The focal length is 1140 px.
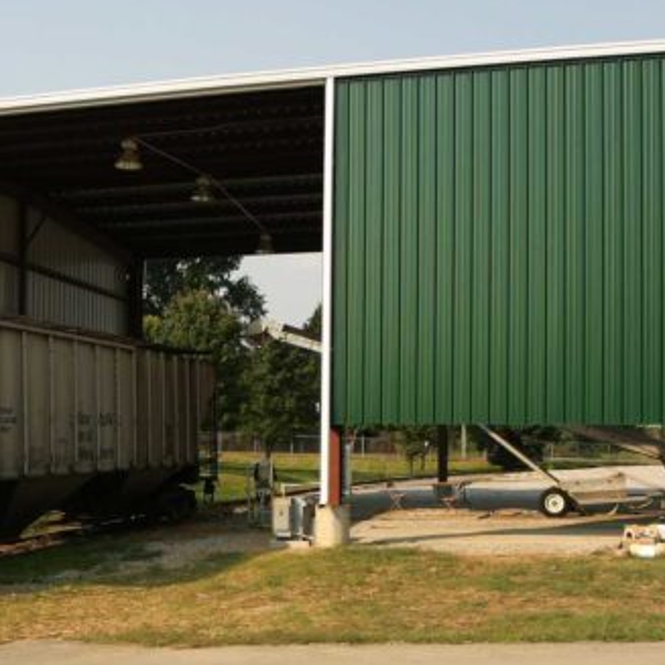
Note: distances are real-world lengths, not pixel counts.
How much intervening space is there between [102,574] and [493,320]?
7.68m

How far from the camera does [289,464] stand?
198 ft

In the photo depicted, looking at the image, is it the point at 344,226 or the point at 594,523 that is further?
the point at 594,523

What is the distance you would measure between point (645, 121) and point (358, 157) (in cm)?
474

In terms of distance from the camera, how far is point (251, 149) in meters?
25.7

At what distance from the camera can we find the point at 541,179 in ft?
63.6

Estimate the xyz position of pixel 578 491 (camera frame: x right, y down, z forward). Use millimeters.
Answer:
(5677, 3666, 26239)

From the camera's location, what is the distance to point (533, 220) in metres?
19.4

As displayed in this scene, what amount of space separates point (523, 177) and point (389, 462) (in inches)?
1903

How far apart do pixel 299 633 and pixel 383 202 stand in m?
10.2

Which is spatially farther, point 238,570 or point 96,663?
point 238,570

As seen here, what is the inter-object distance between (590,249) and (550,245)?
66 centimetres

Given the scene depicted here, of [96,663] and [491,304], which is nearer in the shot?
[96,663]

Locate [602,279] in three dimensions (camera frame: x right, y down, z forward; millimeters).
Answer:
(4462, -854, 19130)

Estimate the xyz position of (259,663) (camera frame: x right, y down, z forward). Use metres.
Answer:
(-0.64, 2.89, 9.68)

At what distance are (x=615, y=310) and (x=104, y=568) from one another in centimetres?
930

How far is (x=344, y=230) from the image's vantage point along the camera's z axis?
1988 centimetres

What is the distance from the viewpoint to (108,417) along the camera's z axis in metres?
22.8

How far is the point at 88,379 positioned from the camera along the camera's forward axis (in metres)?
21.9

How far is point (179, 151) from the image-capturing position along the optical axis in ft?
83.5

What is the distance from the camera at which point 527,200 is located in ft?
63.7

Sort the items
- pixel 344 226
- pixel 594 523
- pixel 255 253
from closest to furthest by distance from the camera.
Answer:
1. pixel 344 226
2. pixel 594 523
3. pixel 255 253

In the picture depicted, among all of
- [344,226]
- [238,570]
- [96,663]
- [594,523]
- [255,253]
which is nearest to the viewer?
[96,663]
